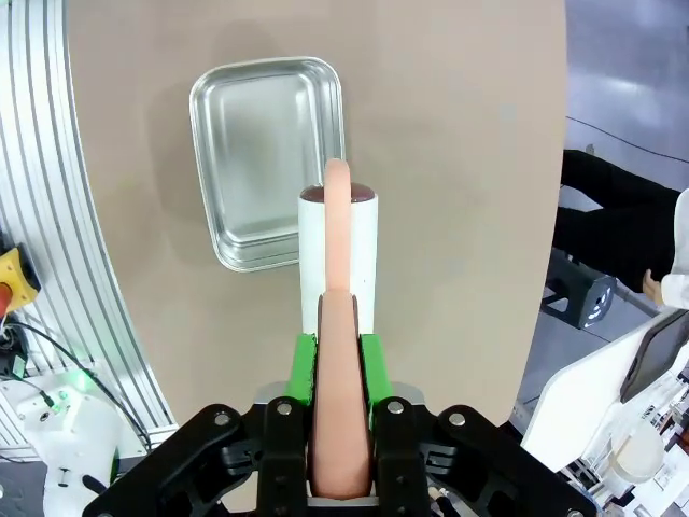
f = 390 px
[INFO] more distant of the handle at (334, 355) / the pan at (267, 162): the pan
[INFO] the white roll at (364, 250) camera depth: 7.9 inches
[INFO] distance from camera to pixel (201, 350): 17.1 inches
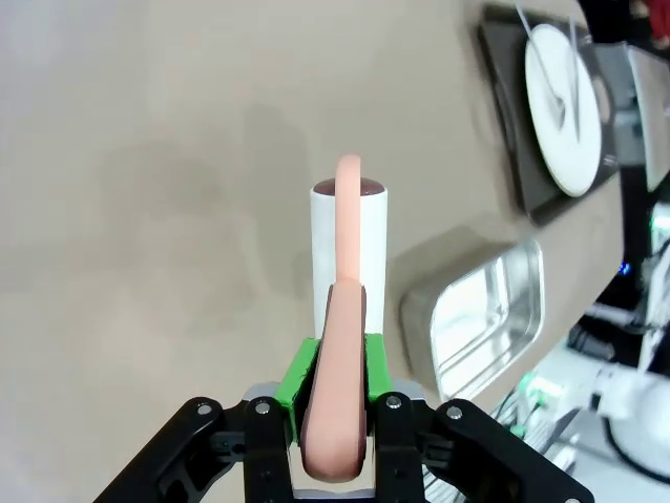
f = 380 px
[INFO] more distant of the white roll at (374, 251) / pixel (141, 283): pixel (141, 283)
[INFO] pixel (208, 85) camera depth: 10.0 inches
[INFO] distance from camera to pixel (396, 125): 13.5 inches
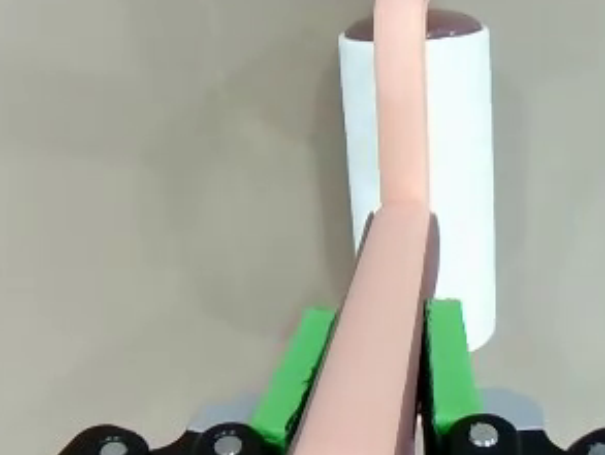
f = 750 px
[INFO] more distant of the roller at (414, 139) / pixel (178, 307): pixel (178, 307)
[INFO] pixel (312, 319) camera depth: 6.0 inches
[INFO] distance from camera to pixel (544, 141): 10.7 inches
